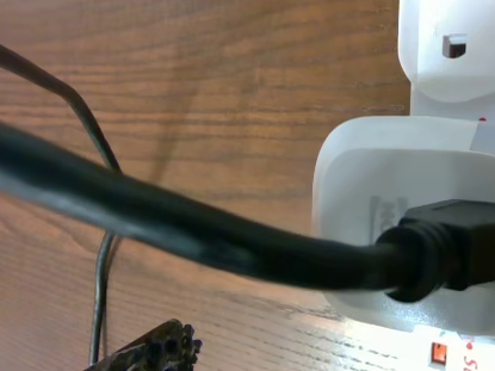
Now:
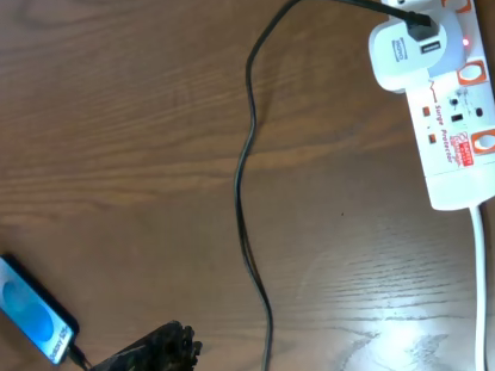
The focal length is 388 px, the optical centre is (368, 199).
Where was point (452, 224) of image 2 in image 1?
out of view
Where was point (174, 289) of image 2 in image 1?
[16, 370]
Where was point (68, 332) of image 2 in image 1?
out of view
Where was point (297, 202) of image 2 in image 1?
hidden
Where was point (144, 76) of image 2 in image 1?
[11, 40]
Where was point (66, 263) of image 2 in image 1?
out of view
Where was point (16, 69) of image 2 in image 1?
out of view
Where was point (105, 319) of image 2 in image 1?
out of view
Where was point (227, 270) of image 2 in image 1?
out of view
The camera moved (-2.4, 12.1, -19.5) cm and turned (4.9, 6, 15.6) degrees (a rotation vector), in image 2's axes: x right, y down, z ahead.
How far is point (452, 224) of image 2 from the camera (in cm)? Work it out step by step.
Match in image 1: out of view, so can't triangulate
Depth by eye ≈ 34.0 cm
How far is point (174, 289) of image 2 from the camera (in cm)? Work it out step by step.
Match in image 1: (16, 370)
Lens distortion: small
Without the rotation = (16, 370) rotated by (-4.9, -6, -15.6) degrees = (-13, 544)
Parallax in y = 544 - 289 = 255 px
Pixels from centre = 544 - 199 = 345 px
Depth = (focal length * move down - pixels from centre * move ahead) / parallax = (388 * 12.1 - 345 * (-19.5)) / 255 = (4694.8 - (-6727.5)) / 255 = 11422.3 / 255 = 44.8 cm
